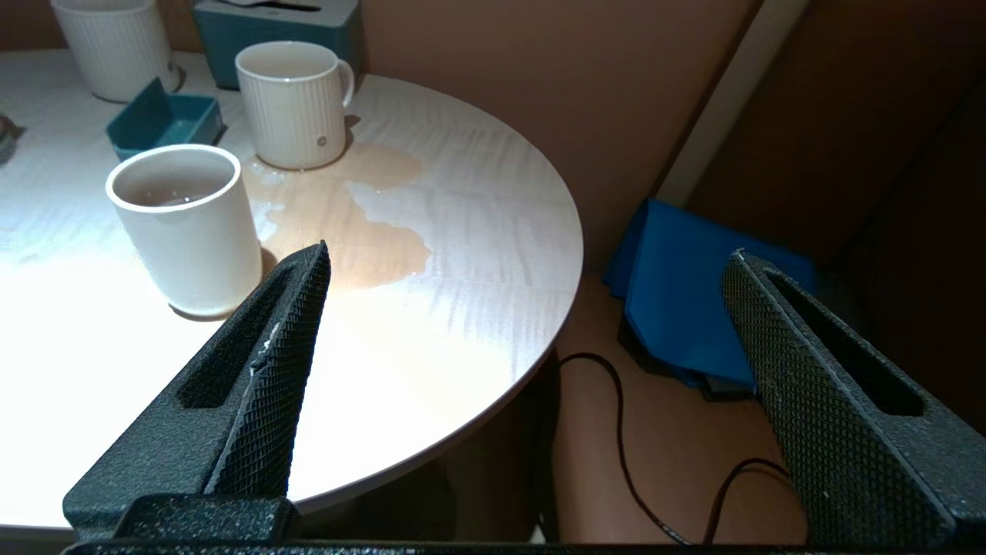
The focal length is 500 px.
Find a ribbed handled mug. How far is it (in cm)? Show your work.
Location: (293, 104)
Endpoints: (290, 41), (308, 169)
Apparent size = √((308 - 290)² + (169 - 41)²) = 129 px
Real size ≈ 12.6 cm
Distance = focal length × real size / apparent size = 500 × 12.6 / 129 = 48.8 cm
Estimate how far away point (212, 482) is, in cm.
6.3
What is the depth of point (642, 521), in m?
0.55
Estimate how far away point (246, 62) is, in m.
0.46
